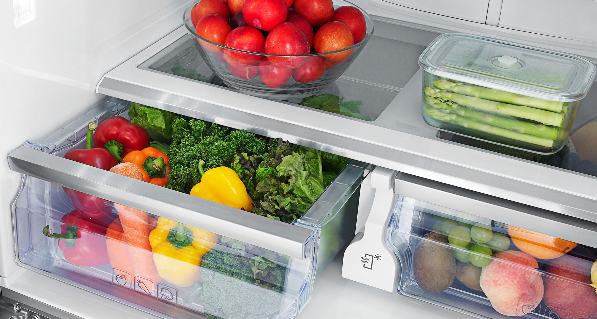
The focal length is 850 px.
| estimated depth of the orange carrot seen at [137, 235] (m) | 1.074 |
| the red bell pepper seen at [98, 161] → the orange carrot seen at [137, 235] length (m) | 0.126 |
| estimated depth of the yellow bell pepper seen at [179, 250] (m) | 1.055 |
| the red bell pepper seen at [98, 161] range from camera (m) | 1.132 |
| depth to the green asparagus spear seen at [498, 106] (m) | 1.030 |
